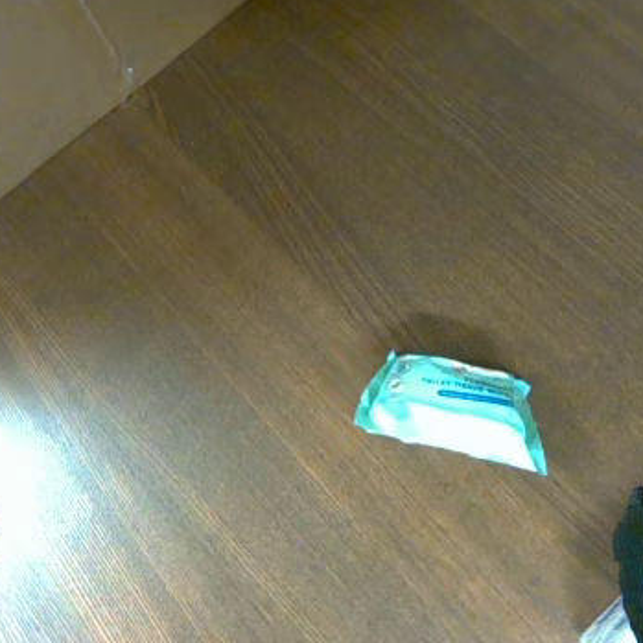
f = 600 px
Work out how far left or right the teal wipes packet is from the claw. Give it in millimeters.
right: 78
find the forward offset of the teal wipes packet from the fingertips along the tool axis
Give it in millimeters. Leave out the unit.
254
